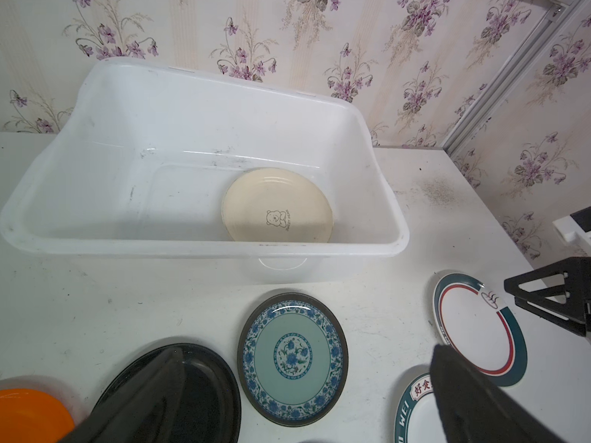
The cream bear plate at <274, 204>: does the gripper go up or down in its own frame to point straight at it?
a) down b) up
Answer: a)
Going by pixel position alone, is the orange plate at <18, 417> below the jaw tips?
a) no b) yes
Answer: b)
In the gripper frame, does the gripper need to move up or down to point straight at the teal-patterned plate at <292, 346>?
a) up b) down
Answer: b)
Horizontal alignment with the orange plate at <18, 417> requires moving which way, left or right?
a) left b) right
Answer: a)
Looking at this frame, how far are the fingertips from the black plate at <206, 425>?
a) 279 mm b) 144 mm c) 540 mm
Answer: a)
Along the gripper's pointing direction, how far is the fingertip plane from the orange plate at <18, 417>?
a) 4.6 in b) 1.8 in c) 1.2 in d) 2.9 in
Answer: d)
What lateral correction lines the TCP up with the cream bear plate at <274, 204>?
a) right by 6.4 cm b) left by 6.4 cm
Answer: b)
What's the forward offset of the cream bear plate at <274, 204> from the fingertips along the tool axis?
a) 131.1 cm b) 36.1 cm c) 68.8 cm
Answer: b)
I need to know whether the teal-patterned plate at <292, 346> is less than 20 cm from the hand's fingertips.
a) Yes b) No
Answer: b)
